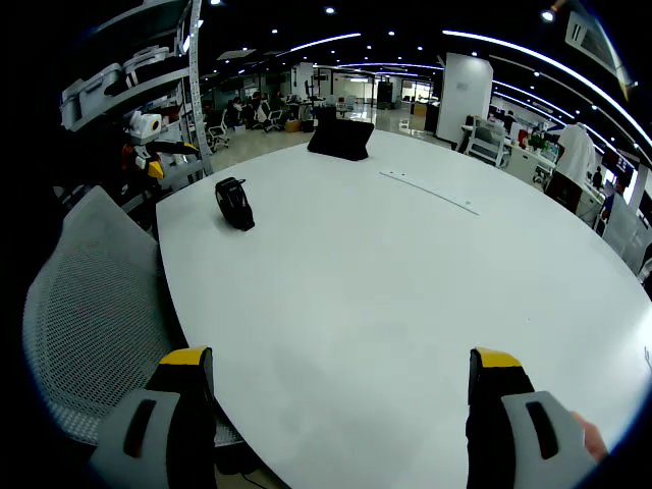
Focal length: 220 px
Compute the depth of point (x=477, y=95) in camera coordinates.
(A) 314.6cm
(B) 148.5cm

(A)

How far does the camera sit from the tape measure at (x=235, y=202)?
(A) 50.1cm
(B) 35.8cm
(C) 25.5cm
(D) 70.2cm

(B)

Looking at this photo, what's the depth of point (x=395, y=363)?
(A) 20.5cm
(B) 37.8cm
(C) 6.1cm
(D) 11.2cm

(A)

